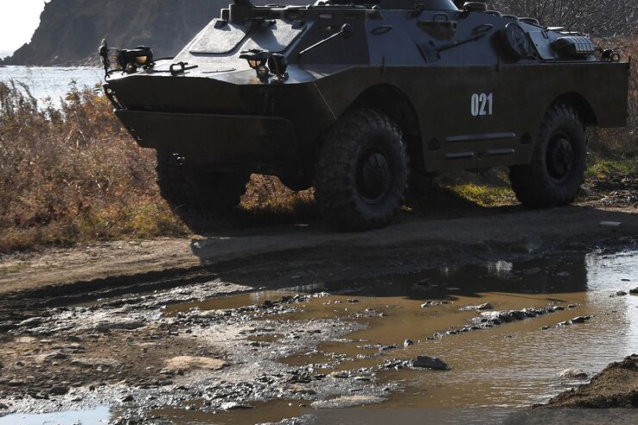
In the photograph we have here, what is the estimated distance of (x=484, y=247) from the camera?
10.1 meters

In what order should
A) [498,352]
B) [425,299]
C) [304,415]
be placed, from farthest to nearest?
[425,299] → [498,352] → [304,415]

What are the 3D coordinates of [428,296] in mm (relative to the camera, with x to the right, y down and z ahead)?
(711, 548, 8191)

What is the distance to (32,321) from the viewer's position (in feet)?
24.2

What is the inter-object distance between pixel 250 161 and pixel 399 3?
229cm

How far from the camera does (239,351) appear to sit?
263 inches

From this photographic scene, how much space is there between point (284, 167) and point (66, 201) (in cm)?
219

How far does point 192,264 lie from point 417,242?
197 cm

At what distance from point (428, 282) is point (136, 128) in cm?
336

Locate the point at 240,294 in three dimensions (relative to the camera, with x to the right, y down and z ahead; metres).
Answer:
(-0.52, 0.54, 8.26)

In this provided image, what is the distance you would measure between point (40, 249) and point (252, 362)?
3.93m

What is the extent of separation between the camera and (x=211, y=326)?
725 cm

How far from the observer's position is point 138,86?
10.5m

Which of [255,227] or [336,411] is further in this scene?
[255,227]

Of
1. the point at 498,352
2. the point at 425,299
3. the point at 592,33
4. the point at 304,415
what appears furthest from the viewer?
the point at 592,33

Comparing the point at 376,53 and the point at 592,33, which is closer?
the point at 376,53

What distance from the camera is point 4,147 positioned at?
12307 mm

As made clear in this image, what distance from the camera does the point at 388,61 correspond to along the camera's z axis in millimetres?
10675

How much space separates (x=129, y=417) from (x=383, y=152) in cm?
547

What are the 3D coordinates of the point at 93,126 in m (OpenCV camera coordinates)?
(-2.63, -1.01, 14.63)

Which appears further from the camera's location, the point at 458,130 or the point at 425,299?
the point at 458,130

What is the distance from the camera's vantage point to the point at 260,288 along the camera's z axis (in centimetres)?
845

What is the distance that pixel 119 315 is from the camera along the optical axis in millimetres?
7581
